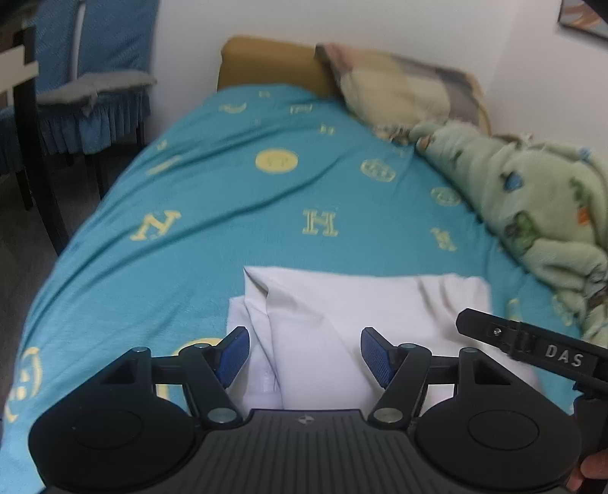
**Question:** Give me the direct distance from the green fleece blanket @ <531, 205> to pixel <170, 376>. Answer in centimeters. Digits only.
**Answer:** 56.7

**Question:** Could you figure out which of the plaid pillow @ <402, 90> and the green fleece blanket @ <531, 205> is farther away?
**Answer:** plaid pillow

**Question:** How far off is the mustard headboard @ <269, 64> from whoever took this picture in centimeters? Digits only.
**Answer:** 77.0

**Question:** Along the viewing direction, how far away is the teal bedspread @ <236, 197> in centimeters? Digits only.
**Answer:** 32.7

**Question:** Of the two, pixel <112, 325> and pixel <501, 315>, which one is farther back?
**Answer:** pixel <501, 315>

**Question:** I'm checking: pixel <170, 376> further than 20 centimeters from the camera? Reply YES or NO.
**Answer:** NO

